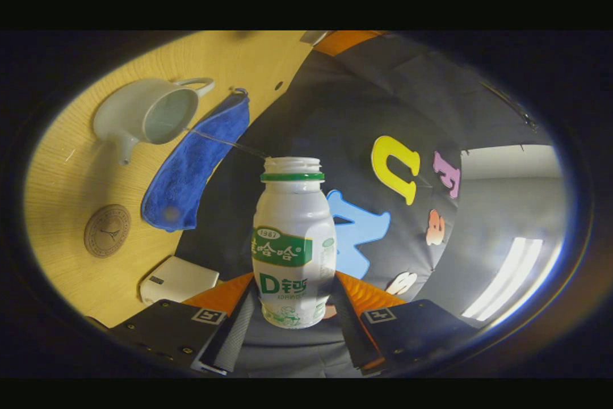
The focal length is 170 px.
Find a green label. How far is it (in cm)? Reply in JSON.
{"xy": [283, 250], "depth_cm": 10.0}
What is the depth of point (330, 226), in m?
0.106
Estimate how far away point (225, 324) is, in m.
0.066
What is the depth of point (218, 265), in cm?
49.5
